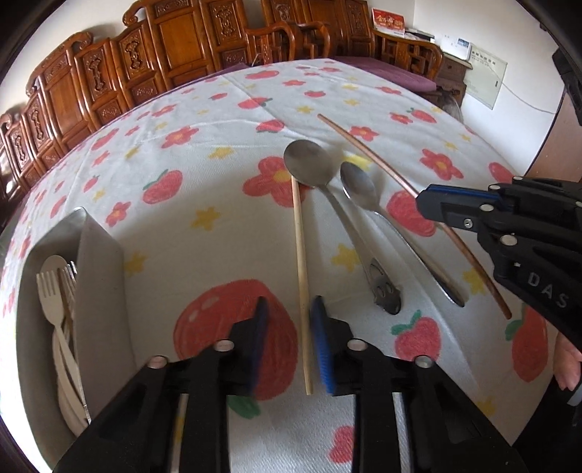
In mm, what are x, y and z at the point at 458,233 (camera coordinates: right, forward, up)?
(142, 151, 12)

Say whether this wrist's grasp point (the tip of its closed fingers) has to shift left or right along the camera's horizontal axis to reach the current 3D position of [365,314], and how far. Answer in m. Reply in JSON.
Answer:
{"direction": "right", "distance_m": 0.045}

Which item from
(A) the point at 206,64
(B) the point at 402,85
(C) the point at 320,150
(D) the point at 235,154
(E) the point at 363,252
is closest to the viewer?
(E) the point at 363,252

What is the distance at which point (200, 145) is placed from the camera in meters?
0.231

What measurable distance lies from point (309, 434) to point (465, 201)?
0.489 feet

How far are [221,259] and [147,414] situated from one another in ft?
0.381

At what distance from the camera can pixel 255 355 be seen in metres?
0.078

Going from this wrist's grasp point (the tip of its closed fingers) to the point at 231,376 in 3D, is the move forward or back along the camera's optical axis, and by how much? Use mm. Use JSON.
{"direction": "back", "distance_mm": 64}

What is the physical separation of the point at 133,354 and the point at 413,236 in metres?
0.220

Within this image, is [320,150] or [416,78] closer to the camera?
[320,150]

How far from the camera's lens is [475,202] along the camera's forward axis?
0.083 meters

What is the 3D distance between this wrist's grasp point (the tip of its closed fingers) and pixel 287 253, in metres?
0.036

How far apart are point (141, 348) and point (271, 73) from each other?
0.540 m

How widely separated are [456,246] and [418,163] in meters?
0.104

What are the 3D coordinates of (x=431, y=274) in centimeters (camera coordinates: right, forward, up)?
(9.9, 13.5, -1.9)

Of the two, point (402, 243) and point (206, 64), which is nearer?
point (402, 243)

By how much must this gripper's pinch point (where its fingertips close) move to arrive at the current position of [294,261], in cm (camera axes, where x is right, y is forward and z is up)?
(0.3, 1.6, 2.6)

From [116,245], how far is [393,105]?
413 mm

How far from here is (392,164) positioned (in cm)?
19.6

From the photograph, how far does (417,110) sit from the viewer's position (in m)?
0.280

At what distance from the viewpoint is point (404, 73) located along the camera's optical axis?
2.353 ft

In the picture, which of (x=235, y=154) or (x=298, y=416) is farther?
(x=235, y=154)

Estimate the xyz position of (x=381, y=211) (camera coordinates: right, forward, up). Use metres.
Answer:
(0.071, 0.165, 0.029)

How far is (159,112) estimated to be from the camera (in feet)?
1.076

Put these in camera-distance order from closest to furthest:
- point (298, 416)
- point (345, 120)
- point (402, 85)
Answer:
1. point (298, 416)
2. point (345, 120)
3. point (402, 85)

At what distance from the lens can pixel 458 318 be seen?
0.116 metres

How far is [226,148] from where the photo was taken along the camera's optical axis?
0.221 meters
